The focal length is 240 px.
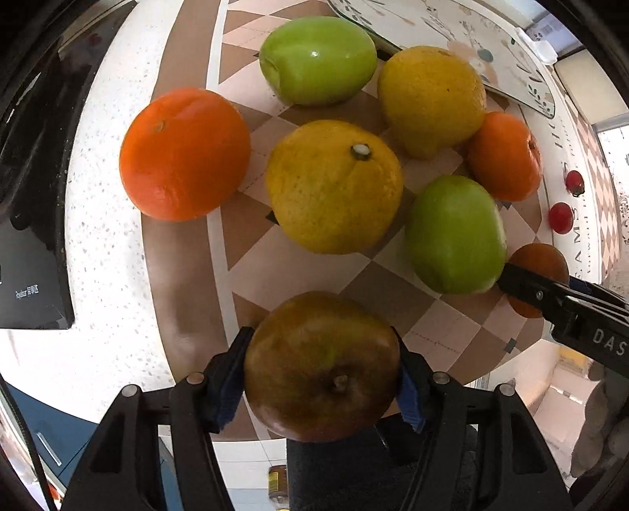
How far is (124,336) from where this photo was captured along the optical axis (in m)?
0.130

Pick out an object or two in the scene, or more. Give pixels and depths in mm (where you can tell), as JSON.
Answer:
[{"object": "small orange", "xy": [504, 157]}, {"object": "checkered mat", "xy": [298, 271], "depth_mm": 140}, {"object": "yellow citrus", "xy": [334, 184]}, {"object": "brown-green apple", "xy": [322, 365], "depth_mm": 74}]

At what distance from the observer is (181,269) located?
133 millimetres

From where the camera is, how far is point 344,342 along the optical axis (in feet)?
0.256

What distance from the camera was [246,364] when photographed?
0.272 feet

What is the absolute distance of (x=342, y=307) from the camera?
0.286 ft

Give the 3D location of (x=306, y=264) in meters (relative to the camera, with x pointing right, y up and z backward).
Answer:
(-0.006, 0.001, -0.140)

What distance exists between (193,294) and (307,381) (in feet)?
0.323

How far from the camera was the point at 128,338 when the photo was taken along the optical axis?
130 mm

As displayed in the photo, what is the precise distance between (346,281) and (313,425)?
87 millimetres

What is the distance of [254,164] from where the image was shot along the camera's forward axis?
0.132 meters

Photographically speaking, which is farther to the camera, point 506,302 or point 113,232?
point 506,302

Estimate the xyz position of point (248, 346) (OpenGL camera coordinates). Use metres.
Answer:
(-0.027, -0.032, -0.089)

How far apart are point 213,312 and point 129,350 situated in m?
0.083

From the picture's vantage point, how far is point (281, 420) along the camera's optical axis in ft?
0.240

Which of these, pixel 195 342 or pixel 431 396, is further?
pixel 195 342

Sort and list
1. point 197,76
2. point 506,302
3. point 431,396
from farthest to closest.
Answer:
point 506,302
point 197,76
point 431,396

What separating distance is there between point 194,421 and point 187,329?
0.099 meters
